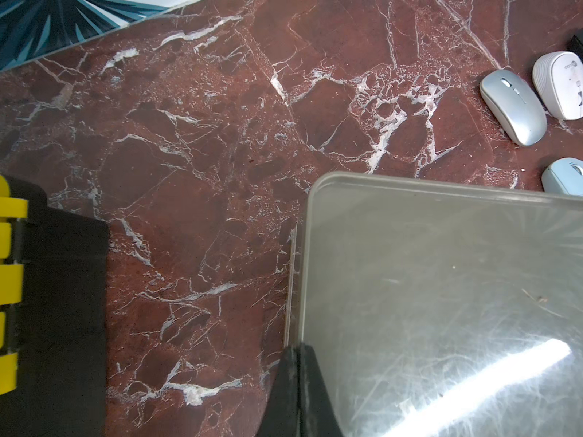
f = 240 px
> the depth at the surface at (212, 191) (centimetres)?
32.1cm
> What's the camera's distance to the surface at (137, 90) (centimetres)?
33.7cm
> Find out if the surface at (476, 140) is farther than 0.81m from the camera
No
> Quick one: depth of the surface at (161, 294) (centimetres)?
30.2cm
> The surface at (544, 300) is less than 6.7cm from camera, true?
No
